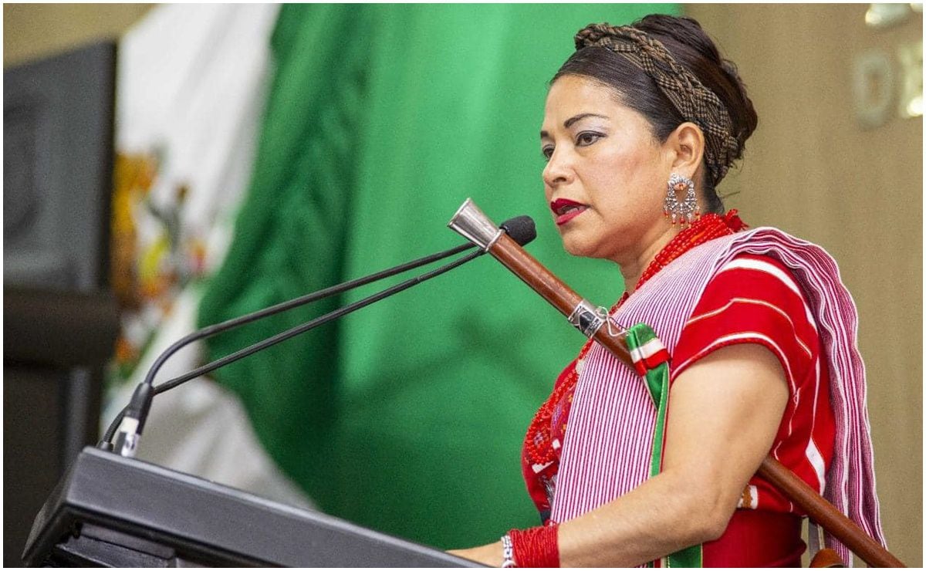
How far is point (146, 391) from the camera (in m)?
3.547
